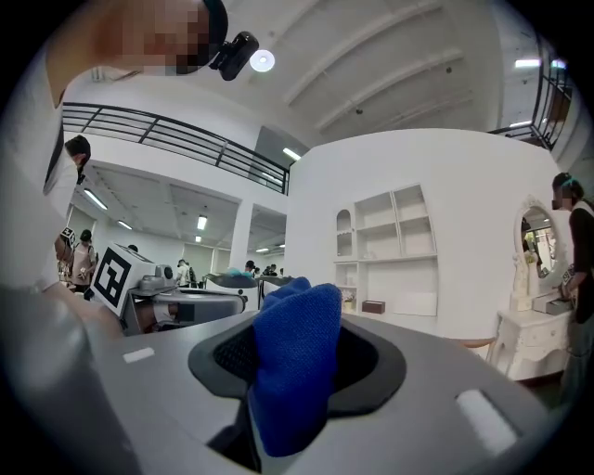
Which is nearer in depth, the cloth seen at [290, 365] or the point at [225, 244]?
cloth seen at [290, 365]
Give me the depth of the point at [268, 183]. Give it in m.
3.05
How far does the point at [298, 326] lie from the point of view of this shot? Give it in m.
0.07
Which one is more in the foreground, the point at [192, 141] or the point at [206, 235]?
point at [192, 141]
Distance of the cloth seen at [290, 365] relative to the point at [293, 199]? Give it in m.
2.91
Report the depth value at the point at [293, 199]. Give it in m.
2.82
Looking at this photo, what's the depth of the point at [383, 177]? Give it in m.
1.43
Estimate the real-world distance between the point at [206, 235] and the point at [268, 183]. Give it in m.
3.64
